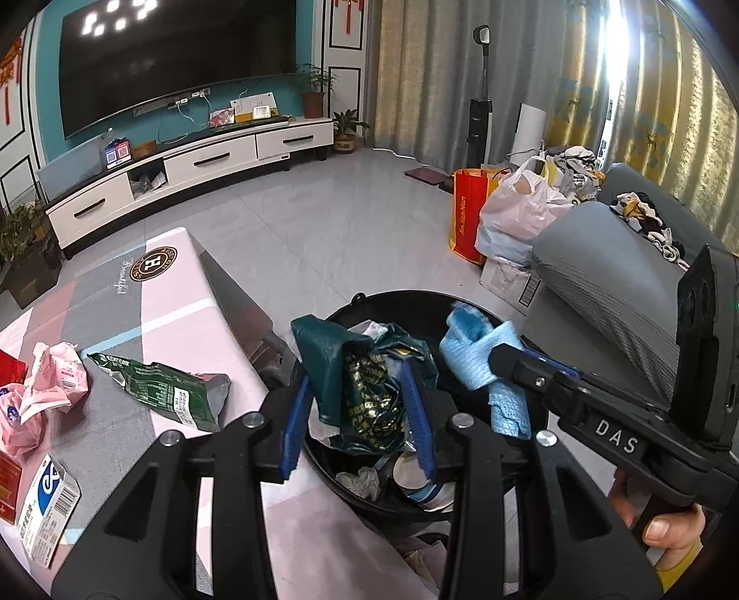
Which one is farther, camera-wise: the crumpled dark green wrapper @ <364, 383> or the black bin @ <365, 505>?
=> the black bin
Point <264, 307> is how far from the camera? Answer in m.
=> 0.86m
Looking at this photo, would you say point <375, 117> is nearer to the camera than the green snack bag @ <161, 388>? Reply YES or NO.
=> NO
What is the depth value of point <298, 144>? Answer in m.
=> 1.74m
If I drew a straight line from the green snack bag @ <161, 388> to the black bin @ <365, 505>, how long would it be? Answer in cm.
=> 17cm
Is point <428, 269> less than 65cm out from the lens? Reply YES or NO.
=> NO
